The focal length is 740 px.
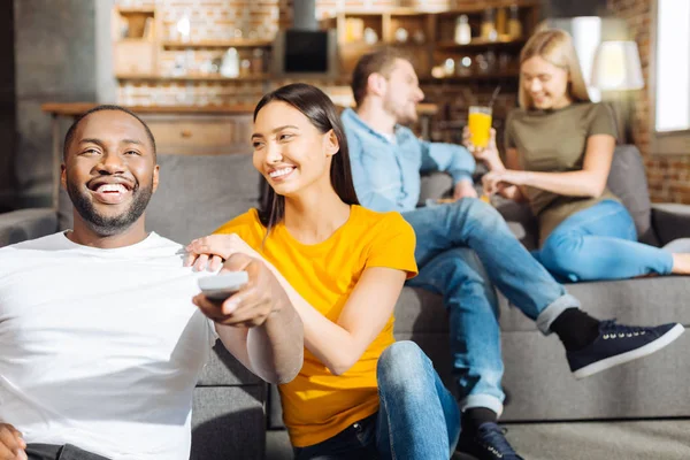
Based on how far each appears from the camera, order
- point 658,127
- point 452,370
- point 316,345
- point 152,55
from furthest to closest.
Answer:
point 152,55, point 658,127, point 452,370, point 316,345

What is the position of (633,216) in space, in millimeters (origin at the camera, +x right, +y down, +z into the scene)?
(1077, -49, 2773)

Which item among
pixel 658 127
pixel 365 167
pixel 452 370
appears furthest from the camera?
pixel 658 127

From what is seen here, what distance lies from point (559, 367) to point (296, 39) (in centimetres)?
553

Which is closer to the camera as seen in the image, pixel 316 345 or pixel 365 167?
pixel 316 345

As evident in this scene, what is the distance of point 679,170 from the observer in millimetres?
4477

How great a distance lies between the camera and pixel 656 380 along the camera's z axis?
2.18 meters

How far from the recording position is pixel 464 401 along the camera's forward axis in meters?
1.81

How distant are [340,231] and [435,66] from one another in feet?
19.9

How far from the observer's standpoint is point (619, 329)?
71.9 inches

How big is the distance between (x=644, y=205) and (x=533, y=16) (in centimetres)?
446

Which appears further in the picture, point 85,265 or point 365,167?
point 365,167

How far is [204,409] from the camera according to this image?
5.50ft

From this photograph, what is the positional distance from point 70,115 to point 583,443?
364 cm

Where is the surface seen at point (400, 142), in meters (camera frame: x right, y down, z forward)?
(0.20, -0.31, 2.64)

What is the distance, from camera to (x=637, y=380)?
2.18 meters

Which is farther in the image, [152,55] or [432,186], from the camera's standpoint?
[152,55]

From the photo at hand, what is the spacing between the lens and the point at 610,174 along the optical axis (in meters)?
2.80

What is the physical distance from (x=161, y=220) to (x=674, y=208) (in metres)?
1.87

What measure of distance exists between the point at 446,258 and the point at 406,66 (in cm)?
87

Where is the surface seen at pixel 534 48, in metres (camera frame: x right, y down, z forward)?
(0.62, -0.59, 2.43)

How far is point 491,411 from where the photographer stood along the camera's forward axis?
179 cm

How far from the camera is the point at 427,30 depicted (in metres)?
7.18
